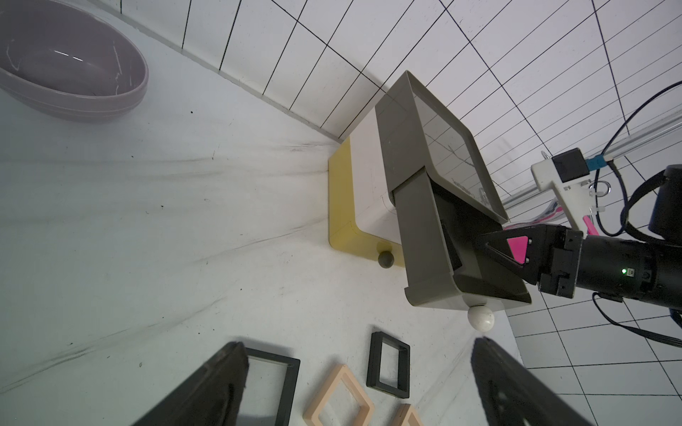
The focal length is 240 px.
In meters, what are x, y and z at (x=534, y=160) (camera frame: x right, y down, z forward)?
(0.520, -0.143, 0.682)

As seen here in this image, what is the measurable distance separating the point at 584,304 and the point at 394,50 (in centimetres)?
77.8

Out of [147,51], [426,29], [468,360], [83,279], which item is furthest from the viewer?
[468,360]

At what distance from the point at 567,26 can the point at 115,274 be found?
28.67 inches

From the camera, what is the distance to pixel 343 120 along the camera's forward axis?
1.777 feet

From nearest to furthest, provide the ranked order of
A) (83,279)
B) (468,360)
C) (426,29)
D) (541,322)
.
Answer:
(83,279) < (426,29) < (468,360) < (541,322)

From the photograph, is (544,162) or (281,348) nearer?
(544,162)

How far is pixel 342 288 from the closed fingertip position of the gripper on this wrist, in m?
0.30

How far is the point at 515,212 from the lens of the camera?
2.681 ft

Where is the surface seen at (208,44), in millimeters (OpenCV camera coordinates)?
(-242, -269, 403)

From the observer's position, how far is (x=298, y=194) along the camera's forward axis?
1.341 ft

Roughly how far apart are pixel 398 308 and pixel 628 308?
0.60 meters

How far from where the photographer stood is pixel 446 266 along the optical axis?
228mm

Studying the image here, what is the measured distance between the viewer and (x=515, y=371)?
73 millimetres

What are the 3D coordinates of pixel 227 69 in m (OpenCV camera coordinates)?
(-0.226, -0.248, 0.435)

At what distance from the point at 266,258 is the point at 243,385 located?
238 mm

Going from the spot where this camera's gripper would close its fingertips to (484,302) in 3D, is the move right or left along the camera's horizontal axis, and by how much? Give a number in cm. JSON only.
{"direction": "right", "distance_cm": 15.0}

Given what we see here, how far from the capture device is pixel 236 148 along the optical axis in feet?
1.20

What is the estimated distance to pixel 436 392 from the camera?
1.395 feet

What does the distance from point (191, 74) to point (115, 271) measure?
0.29 metres

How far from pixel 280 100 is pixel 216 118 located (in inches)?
6.38

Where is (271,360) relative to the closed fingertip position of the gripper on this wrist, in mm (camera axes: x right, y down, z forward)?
(-90, 101, 170)

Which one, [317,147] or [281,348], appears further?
[317,147]

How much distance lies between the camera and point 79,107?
0.22 m

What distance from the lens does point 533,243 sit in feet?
0.85

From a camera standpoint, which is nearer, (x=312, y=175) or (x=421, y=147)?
(x=421, y=147)

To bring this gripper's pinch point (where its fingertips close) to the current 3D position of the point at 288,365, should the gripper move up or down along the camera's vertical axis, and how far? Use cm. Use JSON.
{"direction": "down", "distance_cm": 11.6}
